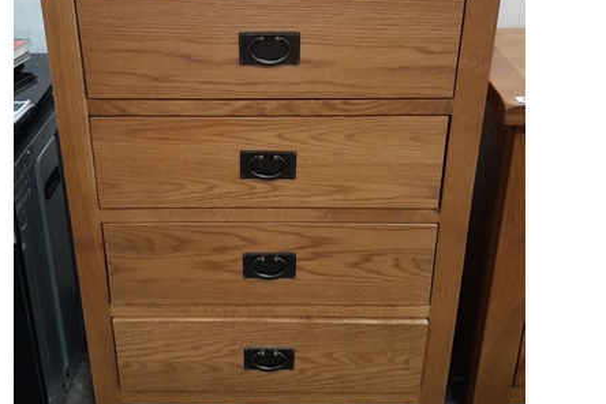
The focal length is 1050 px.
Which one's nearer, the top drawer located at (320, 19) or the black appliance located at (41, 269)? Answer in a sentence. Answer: Out of the top drawer located at (320, 19) and the black appliance located at (41, 269), closest to the camera is the top drawer.
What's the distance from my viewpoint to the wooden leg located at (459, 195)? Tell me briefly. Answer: The wooden leg located at (459, 195) sits 203.6cm from the camera.
